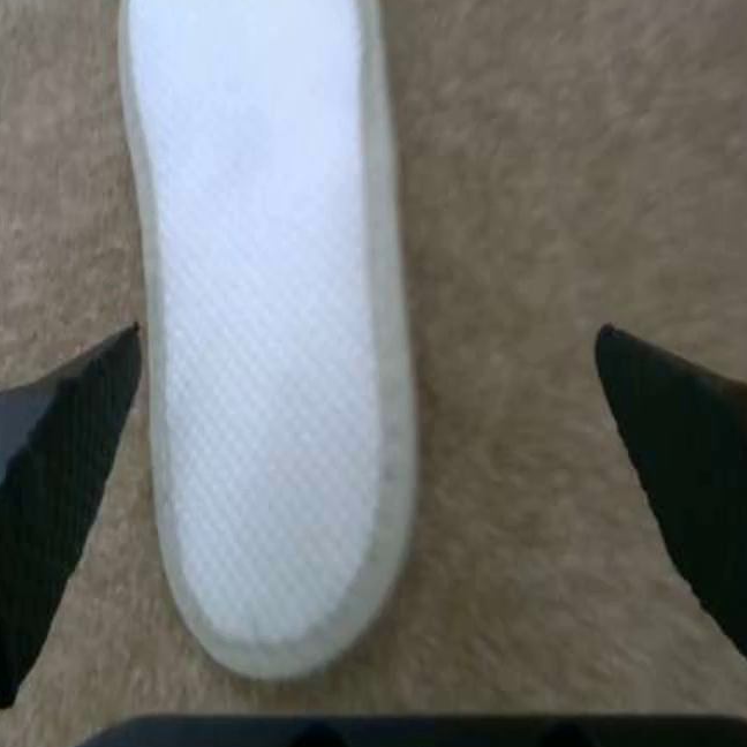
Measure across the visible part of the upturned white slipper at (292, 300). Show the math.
Physical span ≈ 8.2 cm
Opposite edges: (147, 312), (405, 291)
Apparent span = √((405 − 147)² + (312 − 291)²) = 259 px
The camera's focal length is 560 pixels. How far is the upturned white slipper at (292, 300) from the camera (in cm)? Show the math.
Depth = focal length × physical span ÷ apparent span = 560 × 8.2 ÷ 259 = 17.7 cm
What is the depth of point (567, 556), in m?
0.145
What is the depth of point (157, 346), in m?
0.172
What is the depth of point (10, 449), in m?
0.080
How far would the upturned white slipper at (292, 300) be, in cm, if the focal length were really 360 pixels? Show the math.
Depth = focal length × physical span ÷ apparent span = 360 × 8.2 ÷ 259 = 11.4 cm
